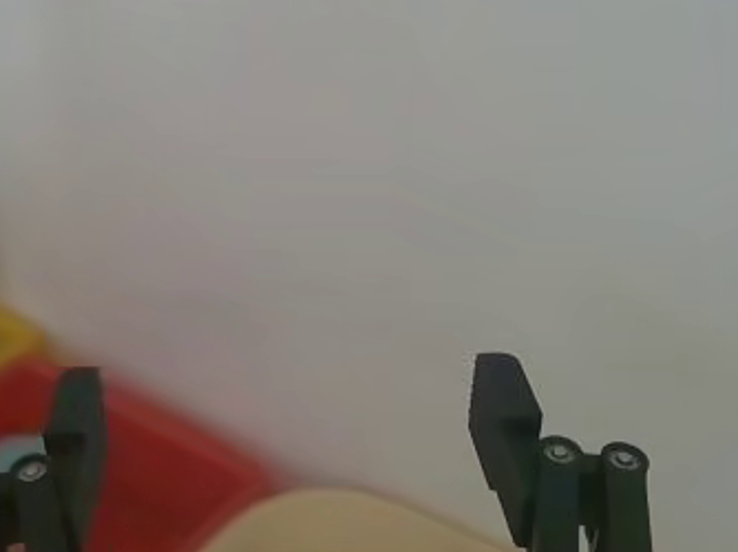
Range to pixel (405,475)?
about 39.3cm
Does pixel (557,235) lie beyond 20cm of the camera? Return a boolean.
true
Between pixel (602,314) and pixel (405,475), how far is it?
about 12.7cm
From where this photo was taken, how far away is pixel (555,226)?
about 30.7cm
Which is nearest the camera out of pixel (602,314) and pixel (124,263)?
pixel (602,314)
